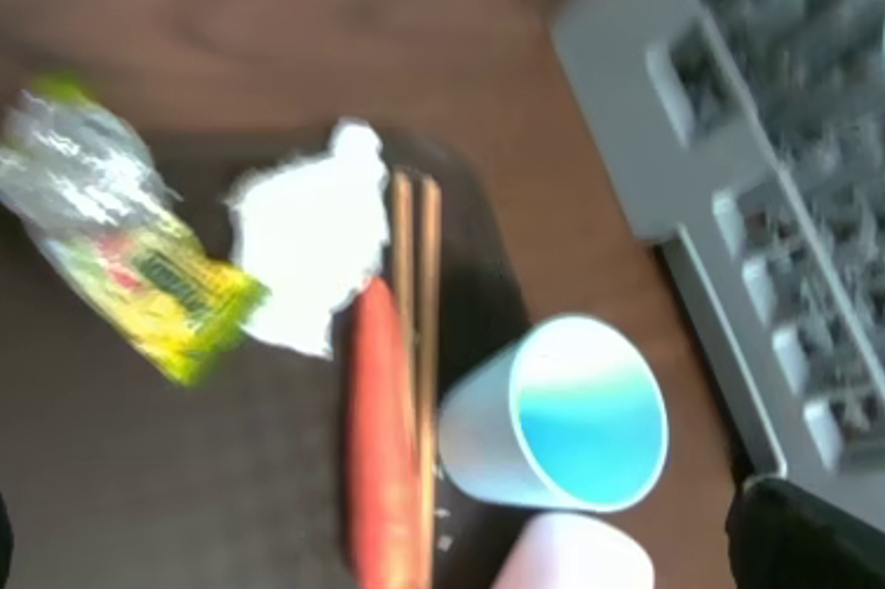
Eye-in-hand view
<question>From the camera's view, which side of the gripper is the cup near (x=550, y=416) not on, left or right?</question>
<answer>left</answer>
<question>Numbering the items starting from the image's right edge, which gets number 1, the cup near (x=550, y=416) or the carrot near (x=383, y=496)?</question>
<answer>the cup</answer>
